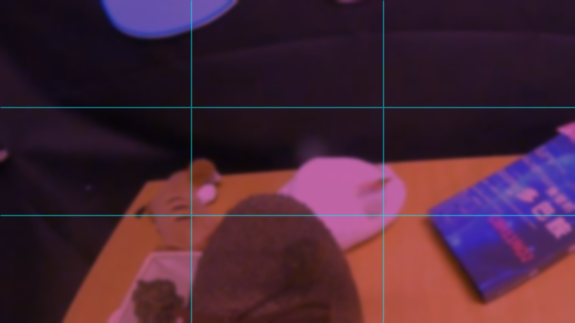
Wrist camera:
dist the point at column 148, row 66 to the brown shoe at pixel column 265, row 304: 648 millimetres.
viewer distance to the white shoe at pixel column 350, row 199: 441 millimetres.
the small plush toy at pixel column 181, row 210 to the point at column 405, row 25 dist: 518 millimetres.
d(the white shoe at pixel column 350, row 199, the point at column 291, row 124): 304 millimetres.
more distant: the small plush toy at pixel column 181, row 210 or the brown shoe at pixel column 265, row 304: The small plush toy.
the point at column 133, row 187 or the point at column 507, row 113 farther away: The point at column 133, row 187.
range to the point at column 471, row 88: 599 millimetres.
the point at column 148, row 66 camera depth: 655 millimetres.
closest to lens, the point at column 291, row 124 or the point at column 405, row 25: The point at column 405, row 25.
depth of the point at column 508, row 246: 367 millimetres.
